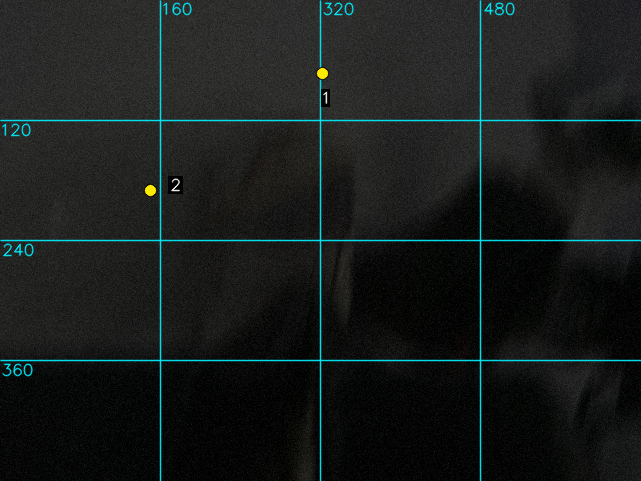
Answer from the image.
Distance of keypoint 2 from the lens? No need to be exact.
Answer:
about 18 cm
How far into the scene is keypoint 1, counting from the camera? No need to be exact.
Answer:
about 24 cm
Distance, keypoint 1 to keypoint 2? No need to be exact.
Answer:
about 13 cm
